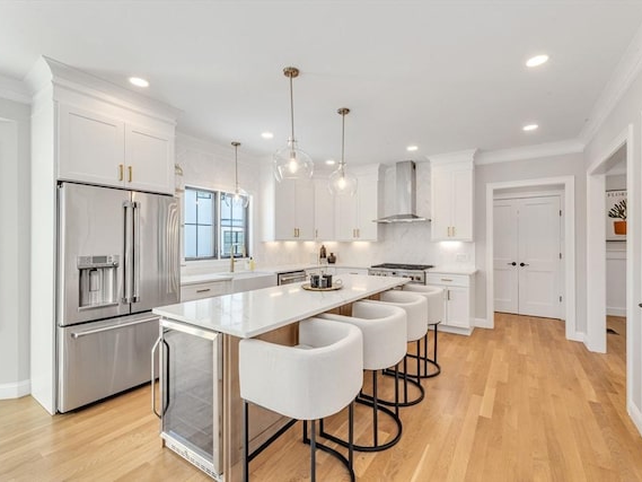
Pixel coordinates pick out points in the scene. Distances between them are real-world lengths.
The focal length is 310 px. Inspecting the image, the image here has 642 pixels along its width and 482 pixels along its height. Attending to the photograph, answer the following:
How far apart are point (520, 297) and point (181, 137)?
5.92 meters

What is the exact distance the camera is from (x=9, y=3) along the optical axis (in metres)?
1.83

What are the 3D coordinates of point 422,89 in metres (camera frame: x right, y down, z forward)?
(0.90, -1.34, 2.75)

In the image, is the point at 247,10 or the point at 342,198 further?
the point at 342,198

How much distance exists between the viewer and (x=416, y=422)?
231 cm

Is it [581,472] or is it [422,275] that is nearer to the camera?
[581,472]

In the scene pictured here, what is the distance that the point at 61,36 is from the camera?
6.94 ft

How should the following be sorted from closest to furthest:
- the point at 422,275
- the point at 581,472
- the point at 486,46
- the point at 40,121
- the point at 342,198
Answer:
the point at 581,472
the point at 486,46
the point at 40,121
the point at 422,275
the point at 342,198

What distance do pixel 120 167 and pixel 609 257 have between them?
7.15 metres

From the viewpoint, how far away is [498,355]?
3.60m

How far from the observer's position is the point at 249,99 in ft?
9.78

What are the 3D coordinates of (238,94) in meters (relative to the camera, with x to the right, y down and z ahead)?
(-0.75, -1.34, 2.88)

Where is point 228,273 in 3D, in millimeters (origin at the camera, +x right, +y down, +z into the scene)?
(-1212, 430, 4166)

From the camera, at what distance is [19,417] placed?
8.06ft

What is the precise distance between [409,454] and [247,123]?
11.2 ft

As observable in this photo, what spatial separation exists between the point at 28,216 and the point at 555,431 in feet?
14.8

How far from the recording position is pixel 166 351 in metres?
2.05

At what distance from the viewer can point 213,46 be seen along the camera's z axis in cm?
218

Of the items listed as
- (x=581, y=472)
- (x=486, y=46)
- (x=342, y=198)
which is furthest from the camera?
(x=342, y=198)

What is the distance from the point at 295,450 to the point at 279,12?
8.85 ft

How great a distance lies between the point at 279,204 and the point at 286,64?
9.32ft

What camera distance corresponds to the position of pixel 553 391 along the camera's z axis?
2.73 m
